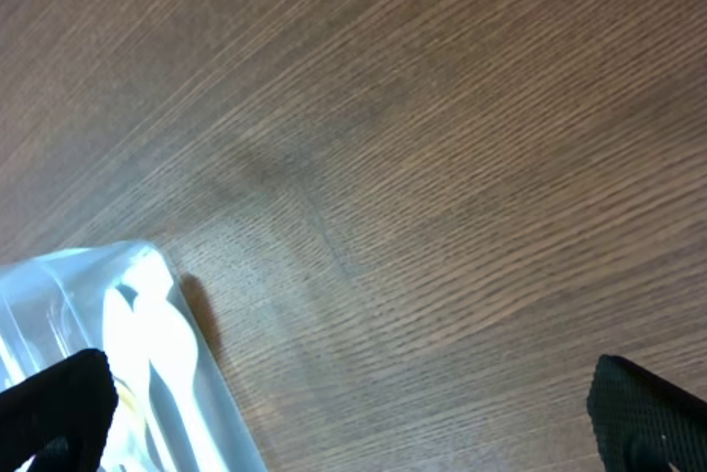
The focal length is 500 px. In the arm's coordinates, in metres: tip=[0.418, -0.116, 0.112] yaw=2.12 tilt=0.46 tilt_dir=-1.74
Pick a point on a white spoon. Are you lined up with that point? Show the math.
White spoon: pixel (161, 322)
Where the gripper would land: (455, 244)
Error right in the image ~ -0.154 m
Error up in the image ~ -0.056 m
Image right, in the arm's axes = (cos(yaw), sin(yaw)) = (cos(2.12), sin(2.12)) = (-0.522, 0.853)
Image up, in the arm's axes = (-sin(yaw), cos(yaw)) = (-0.853, -0.522)
Move = error right * image right + error up * image up = -0.154 * (-0.522, 0.853) + (-0.056) * (-0.853, -0.522) = (0.128, -0.102) m
Goal = tip + move = (0.418, -0.116) + (0.128, -0.102) = (0.546, -0.218) m
Length of the move = sqrt(0.128**2 + (-0.102)**2) = 0.164 m
Lined up (within 0.02 m)? 0.164 >= 0.02, so no
